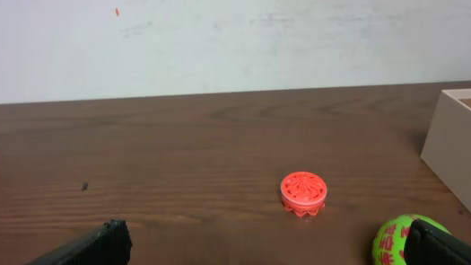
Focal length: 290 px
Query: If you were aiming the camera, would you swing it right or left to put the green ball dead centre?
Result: right
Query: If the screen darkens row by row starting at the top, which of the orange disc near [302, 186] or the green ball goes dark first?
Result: the orange disc
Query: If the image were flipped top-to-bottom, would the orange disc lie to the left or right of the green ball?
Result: left
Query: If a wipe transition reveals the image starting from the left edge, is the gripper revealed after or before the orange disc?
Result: before
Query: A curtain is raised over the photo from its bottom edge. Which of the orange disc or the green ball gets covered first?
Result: the green ball
